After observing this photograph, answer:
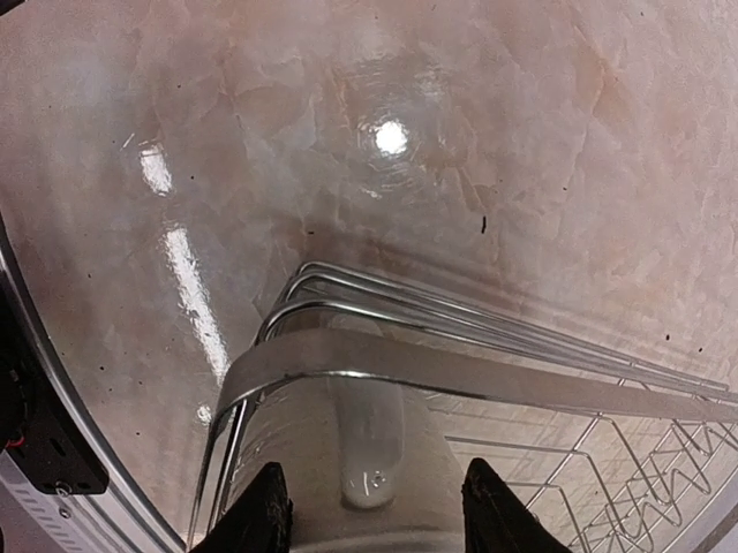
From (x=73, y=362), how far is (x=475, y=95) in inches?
9.35

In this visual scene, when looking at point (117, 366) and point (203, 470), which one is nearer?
point (117, 366)

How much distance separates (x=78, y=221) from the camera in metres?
0.149

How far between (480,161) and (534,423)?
17.2 centimetres

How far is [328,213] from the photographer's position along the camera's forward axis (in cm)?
16.8

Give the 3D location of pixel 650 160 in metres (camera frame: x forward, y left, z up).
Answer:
(0.182, -0.155, 0.065)

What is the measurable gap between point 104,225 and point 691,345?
38.8cm

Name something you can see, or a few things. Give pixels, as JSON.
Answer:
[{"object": "cream mug", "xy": [371, 461]}]

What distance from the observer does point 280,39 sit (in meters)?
0.138

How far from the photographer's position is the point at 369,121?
0.156 metres

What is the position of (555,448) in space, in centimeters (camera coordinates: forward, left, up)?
(25.6, -13.3, -12.4)

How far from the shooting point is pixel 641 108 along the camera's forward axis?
17.1 centimetres

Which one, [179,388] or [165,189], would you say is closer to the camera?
[165,189]

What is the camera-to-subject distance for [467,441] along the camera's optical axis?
0.233m

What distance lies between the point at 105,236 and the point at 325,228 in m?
0.100

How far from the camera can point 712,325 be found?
0.246 meters

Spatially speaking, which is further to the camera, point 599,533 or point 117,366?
point 599,533

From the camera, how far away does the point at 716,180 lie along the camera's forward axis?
19.5 cm
